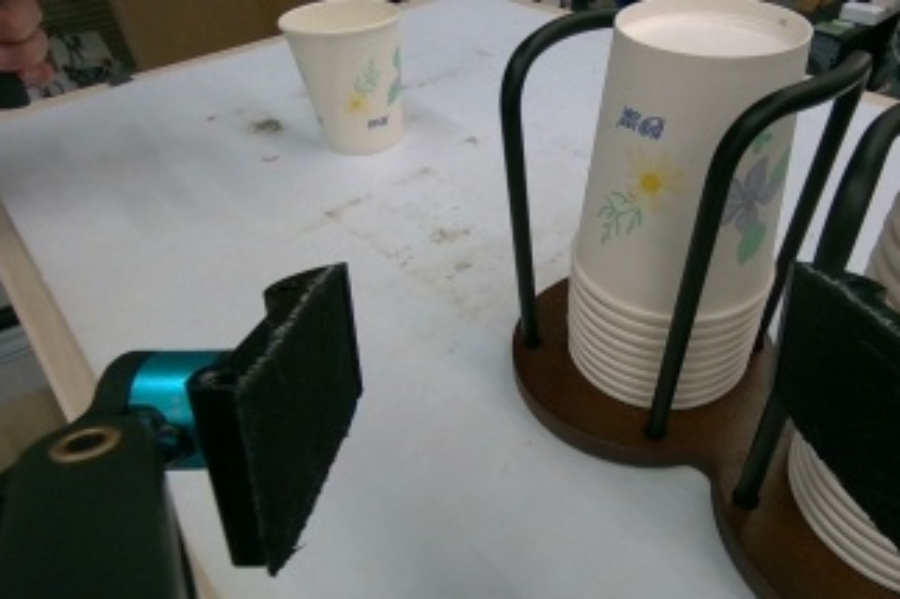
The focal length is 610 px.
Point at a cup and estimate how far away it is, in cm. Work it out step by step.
Pixel: (360, 45)
Edges: (305, 80), (400, 74)
Size in the image = sqrt((400 - 305)^2 + (80 - 74)^2) = 95 px
Physical size: about 5.8 cm
Depth = focal length * physical size / size in the image = 610 * 5.8 / 95 = 37.2 cm
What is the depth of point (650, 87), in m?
0.158
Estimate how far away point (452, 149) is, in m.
0.410
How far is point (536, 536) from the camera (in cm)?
20.1
